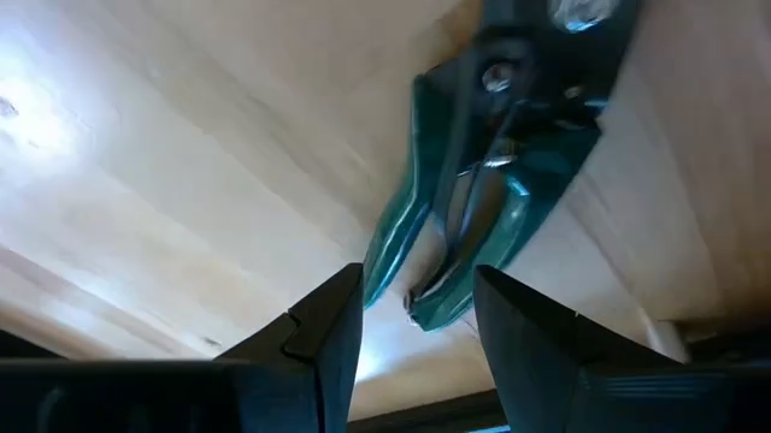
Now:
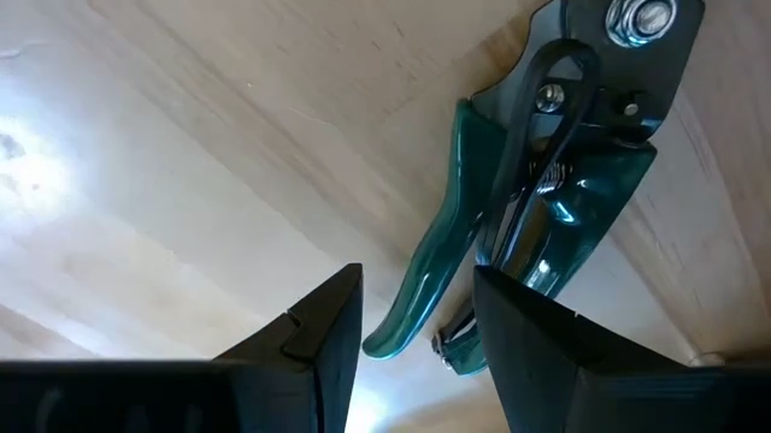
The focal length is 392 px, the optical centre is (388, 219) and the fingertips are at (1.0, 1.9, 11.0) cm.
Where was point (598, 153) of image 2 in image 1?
[546, 131]
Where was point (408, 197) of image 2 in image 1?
[374, 163]
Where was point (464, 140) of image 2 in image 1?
[420, 115]
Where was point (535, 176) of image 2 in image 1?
[485, 150]
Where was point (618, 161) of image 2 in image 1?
[565, 140]
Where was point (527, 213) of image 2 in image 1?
[480, 183]
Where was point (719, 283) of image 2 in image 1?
[670, 253]
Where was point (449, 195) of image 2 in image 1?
[409, 164]
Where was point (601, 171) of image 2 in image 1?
[546, 145]
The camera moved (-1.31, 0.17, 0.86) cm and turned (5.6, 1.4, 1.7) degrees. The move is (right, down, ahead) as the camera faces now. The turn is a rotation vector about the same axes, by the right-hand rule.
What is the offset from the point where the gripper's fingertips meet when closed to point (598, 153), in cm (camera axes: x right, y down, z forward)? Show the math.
Same point in image 1: (546, 131)
Lens distortion: small
Without the rotation = (546, 131) rotated by (-5.6, -1.4, -1.7) degrees = (530, 167)
Parallax in x = 530 - 598 = -68 px
Pixels from centre = 530 - 388 = 142 px
Depth = (focal length × move right - pixels from centre × move ahead) / parallax = (392 × (-1.31) - 142 × 0.86) / (-68) = (-513.52 - 122.12) / (-68) = -635.64 / (-68) = 9.3 cm
Right of the camera = (x - centre x) × depth / focal length = (598 - 388) × 9.3 / 392 = 5.0 cm
Down from the camera = (y - centre y) × depth / focal length = (153 - 219) × 9.3 / 392 = -1.6 cm
From the fingertips = (right, down, depth) - fingertips = (5.0, -1.6, 9.3) - (1.0, 1.9, 11.0) = (4.0, -3.5, -1.7) cm
Between the fingers? no
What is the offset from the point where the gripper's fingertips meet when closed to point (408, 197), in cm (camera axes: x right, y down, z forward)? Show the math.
Same point in image 1: (374, 163)
Lens distortion: small
Without the rotation = (374, 163) rotated by (-5.6, -1.4, -1.7) degrees = (363, 202)
Parallax in x = 363 - 408 = -45 px
Pixels from centre = 363 - 388 = -25 px
Depth = (focal length × move right - pixels from centre × move ahead) / parallax = (392 × (-1.31) - (-25) × 0.86) / (-45) = (-513.52 - (-21.5)) / (-45) = -492.02 / (-45) = 10.9 cm
Right of the camera = (x - centre x) × depth / focal length = (408 - 388) × 10.9 / 392 = 0.6 cm
Down from the camera = (y - centre y) × depth / focal length = (197 - 219) × 10.9 / 392 = -0.6 cm
From the fingertips = (right, down, depth) - fingertips = (0.6, -0.6, 10.9) - (1.0, 1.9, 11.0) = (-0.4, -2.5, -0.1) cm
Between the fingers? no
